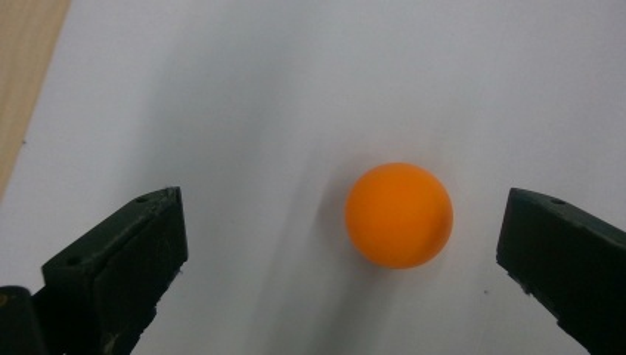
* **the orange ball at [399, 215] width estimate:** 4 centimeters
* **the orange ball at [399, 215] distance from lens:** 11 centimeters
